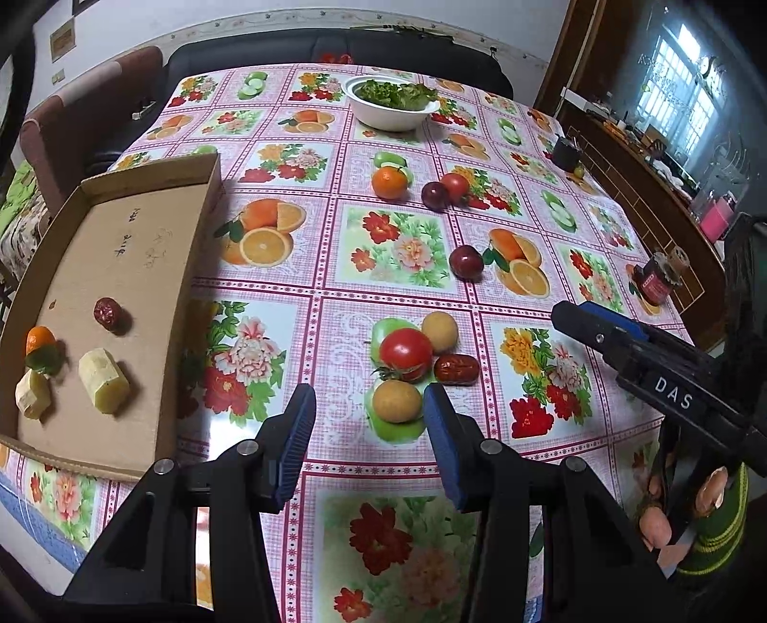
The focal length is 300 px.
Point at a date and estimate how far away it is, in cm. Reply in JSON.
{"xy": [451, 368], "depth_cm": 17.7}
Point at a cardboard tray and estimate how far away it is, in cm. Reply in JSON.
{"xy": [126, 236], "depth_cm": 20.9}
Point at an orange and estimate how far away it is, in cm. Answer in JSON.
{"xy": [389, 182], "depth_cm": 26.6}
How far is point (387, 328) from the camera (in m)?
0.207
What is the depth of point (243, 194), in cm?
26.5
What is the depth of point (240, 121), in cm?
35.1
